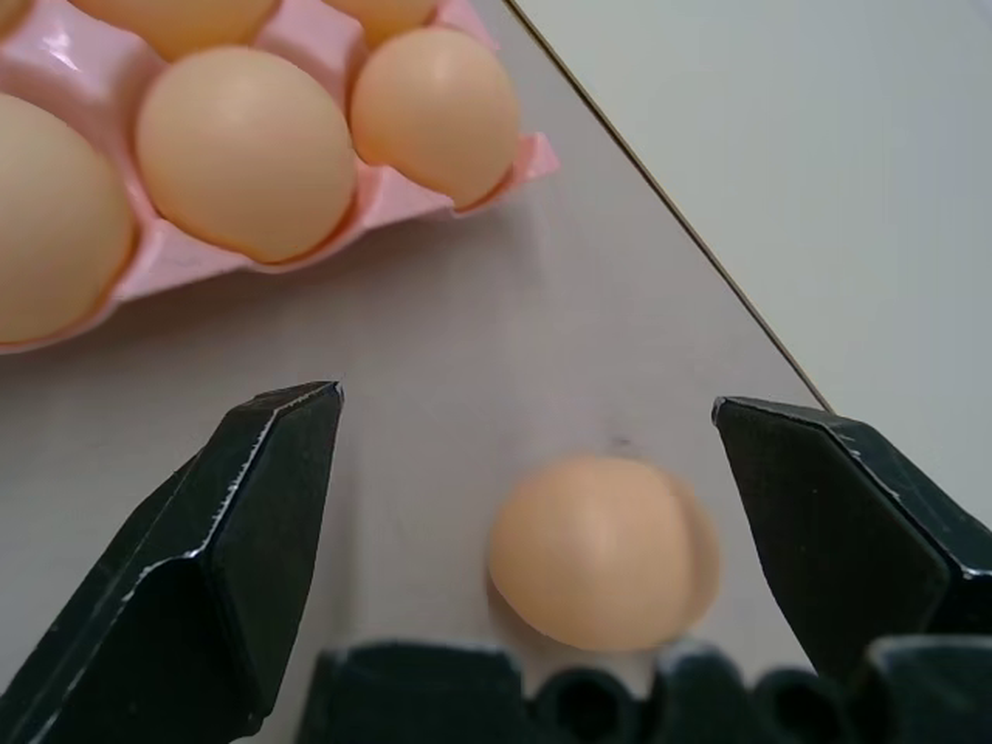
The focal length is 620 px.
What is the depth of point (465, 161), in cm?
13.7
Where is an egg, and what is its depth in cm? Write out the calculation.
Location: (436, 109)
Endpoints: (363, 71), (515, 148)
Size in the image = √((515 − 363)² + (148 − 71)²) = 170 px
Actual size ≈ 3.8 cm
Distance from the camera = focal length × actual size / size in the image = 620 × 3.8 / 170 = 13.9 cm
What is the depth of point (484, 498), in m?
0.139
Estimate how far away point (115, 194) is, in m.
0.100
